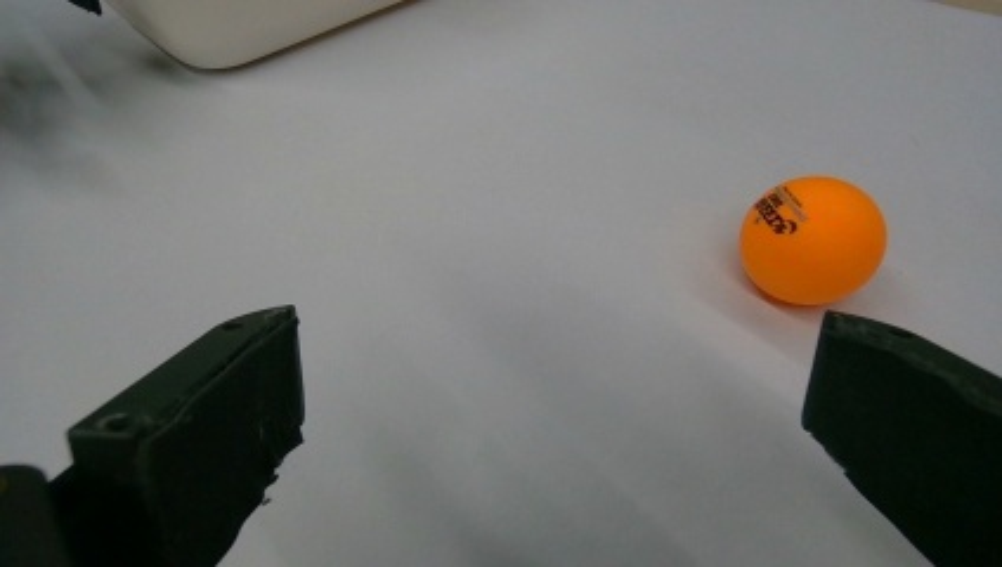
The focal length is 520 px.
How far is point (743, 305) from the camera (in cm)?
16.8
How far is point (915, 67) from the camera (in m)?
0.254
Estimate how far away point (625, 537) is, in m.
0.125
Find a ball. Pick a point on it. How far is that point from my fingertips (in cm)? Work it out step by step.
Where the fingertips would meet: pixel (540, 313), depth ≈ 11.2 cm
Ball: pixel (814, 237), depth ≈ 14.4 cm
Forward = object depth − fingertip depth = 14.4 − 11.2 = 3.2 cm
Right of the fingertips ≈ 8.0 cm
Down from the fingertips ≈ -1.9 cm
Total distance = √(forward² + right² + down²) = √(3.2² + 8.0² + (-1.9)²) = 8.8 cm
